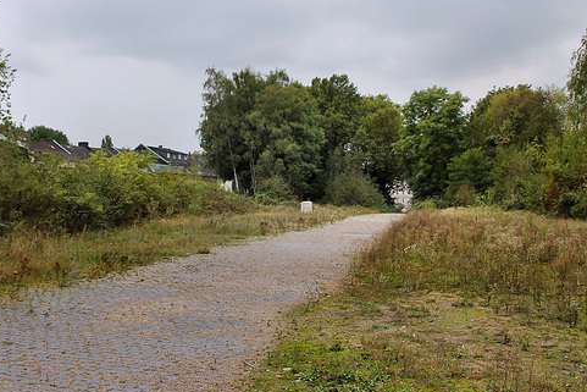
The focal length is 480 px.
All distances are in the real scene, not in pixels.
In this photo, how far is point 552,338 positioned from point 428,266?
16.2 ft

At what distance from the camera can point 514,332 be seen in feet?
19.1

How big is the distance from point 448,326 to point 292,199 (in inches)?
1600

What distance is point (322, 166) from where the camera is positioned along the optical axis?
57011mm

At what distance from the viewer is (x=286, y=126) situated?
47.6 metres

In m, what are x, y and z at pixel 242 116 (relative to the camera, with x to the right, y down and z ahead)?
(-5.39, -8.31, 49.71)

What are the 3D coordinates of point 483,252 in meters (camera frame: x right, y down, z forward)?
(4.18, 1.22, 11.11)

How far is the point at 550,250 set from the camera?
1105 cm

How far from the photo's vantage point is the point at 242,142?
50498mm

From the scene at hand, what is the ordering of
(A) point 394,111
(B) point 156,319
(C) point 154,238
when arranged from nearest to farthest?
(B) point 156,319 < (C) point 154,238 < (A) point 394,111

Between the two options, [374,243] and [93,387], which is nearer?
[93,387]

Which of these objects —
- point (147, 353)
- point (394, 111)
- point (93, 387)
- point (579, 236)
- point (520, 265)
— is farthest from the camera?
point (394, 111)

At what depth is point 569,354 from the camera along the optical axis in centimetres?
497

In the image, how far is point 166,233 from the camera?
1687 cm

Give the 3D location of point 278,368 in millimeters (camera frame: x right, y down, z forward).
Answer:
(-147, 1615, 4627)

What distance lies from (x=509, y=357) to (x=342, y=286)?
4.44 meters

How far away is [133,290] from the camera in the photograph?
27.2 ft

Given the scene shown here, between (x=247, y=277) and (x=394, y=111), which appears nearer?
(x=247, y=277)

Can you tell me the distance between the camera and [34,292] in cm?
764

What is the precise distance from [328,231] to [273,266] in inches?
445

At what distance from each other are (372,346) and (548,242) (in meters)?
7.97

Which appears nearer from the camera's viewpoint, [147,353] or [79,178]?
[147,353]

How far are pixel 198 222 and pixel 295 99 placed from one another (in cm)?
3217
